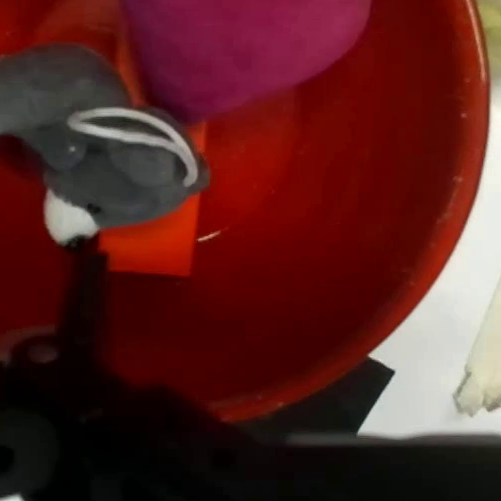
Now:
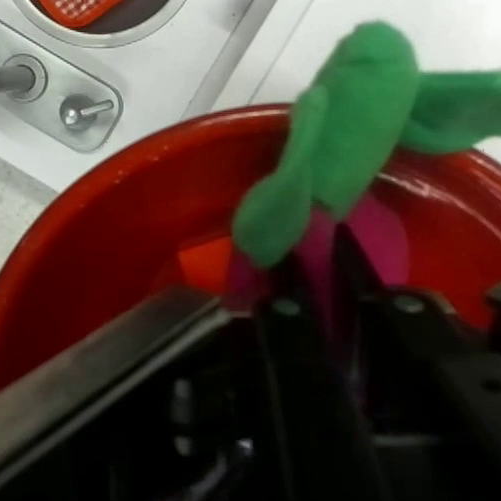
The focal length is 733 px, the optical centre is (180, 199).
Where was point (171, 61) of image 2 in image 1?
out of view
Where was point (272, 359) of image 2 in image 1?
on the gripper
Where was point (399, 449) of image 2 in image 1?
on the gripper
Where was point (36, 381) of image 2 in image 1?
on the gripper
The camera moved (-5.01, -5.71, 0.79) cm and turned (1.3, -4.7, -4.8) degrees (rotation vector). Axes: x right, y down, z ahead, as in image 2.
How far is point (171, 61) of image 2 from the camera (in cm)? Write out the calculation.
In image 1: out of view, so can't triangulate
Depth ≈ 60.6 cm
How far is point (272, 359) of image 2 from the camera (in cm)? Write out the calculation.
In image 1: it moves with the camera, so can't triangulate
Depth ≈ 10.5 cm
